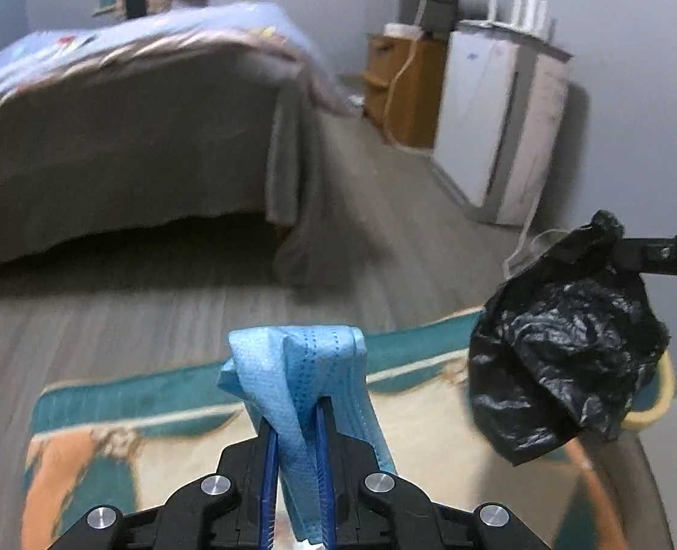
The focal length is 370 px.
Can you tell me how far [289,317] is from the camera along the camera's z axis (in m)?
0.724

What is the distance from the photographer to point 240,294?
2.494 ft

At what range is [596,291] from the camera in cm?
19.1

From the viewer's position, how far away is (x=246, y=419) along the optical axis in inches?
11.58

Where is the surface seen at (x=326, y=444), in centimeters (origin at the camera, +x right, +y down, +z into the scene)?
(-0.2, 4.1, 8.5)

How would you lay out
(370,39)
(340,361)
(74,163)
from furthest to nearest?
1. (370,39)
2. (74,163)
3. (340,361)

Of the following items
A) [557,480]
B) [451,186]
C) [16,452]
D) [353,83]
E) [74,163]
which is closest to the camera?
[557,480]

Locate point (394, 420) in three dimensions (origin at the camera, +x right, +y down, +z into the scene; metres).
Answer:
(0.052, 0.126, 0.309)

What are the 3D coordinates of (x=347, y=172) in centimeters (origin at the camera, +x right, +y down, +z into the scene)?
(3.7, -36.2, 129.1)

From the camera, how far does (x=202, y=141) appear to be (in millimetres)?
634

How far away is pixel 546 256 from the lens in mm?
216

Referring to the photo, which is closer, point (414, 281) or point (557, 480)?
point (557, 480)

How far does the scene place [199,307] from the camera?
28.36 inches

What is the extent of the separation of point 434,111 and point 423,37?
342 millimetres

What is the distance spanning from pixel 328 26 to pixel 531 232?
2.464 m

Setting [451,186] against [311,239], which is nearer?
[311,239]

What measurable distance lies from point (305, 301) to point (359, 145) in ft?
3.372

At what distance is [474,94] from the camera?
999mm

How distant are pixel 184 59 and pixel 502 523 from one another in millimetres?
739

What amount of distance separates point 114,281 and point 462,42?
1227 millimetres

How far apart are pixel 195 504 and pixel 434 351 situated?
0.331m

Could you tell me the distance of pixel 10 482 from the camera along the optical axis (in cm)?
36.2

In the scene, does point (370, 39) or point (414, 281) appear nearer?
point (414, 281)
